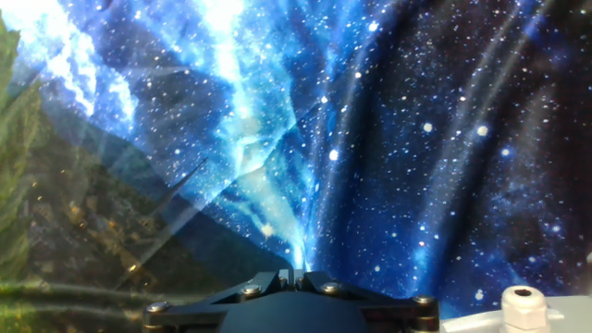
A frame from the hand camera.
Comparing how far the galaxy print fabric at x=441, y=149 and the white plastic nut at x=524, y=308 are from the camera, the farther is the galaxy print fabric.
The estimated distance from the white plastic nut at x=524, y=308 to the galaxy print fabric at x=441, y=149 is eighteen centimetres.
